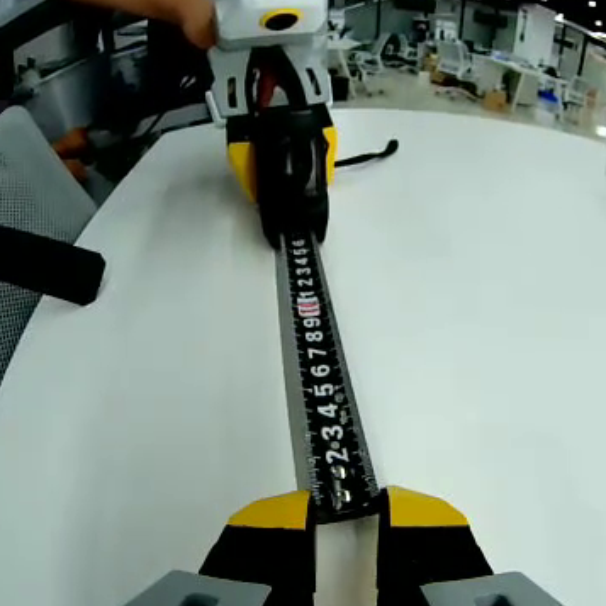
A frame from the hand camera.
> For the tape measure at (342,482), is its width over 0.6 inches? Write 1 for yes and 0 for no.
1
